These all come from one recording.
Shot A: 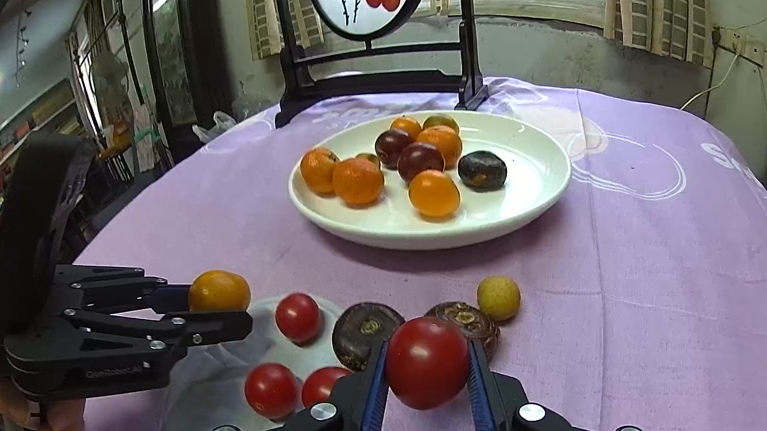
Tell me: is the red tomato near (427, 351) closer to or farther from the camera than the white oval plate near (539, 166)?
closer

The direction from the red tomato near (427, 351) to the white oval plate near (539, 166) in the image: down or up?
up

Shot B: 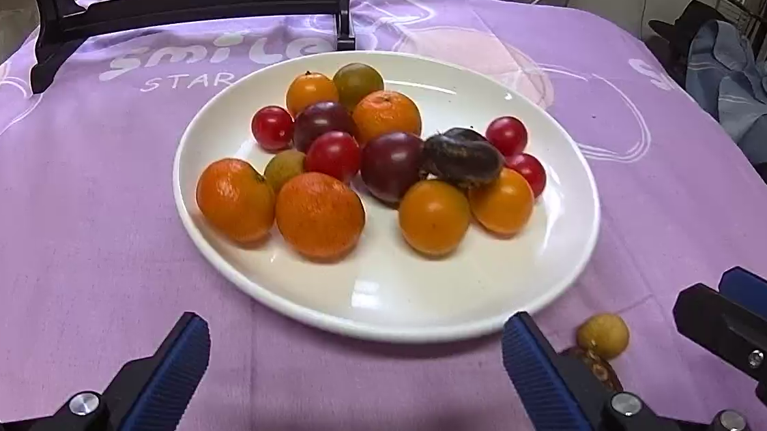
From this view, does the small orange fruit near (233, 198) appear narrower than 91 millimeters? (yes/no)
yes

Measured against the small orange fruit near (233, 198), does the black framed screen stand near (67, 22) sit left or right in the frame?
left

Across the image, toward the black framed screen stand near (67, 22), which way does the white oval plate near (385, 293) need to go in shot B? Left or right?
left

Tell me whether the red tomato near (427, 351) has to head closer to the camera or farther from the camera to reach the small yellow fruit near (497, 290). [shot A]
farther

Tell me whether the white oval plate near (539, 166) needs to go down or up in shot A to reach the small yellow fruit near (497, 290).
down

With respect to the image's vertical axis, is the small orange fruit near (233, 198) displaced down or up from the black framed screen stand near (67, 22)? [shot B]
down

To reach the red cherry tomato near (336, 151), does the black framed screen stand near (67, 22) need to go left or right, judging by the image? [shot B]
right

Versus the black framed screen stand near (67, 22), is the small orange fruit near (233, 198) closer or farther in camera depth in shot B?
closer

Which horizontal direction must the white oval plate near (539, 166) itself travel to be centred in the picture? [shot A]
left

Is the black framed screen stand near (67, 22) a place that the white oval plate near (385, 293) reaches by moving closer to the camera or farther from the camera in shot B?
farther

